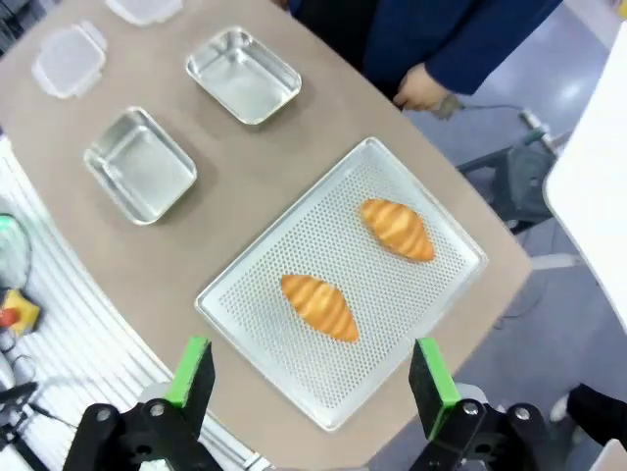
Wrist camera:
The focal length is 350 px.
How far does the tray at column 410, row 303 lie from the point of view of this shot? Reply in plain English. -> It's 22.5 in away.
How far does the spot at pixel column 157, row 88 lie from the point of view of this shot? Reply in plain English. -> It's 22.3 in away.
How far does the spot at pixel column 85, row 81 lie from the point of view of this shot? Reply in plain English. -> It's 21.7 in away.
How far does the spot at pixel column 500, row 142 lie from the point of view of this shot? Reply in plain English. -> It's 64.7 in away.
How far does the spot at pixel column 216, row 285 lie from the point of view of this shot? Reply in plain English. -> It's 21.2 in away.
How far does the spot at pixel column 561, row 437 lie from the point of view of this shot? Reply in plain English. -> It's 58.5 in away.
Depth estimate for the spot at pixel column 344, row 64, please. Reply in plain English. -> 24.1 in or so.
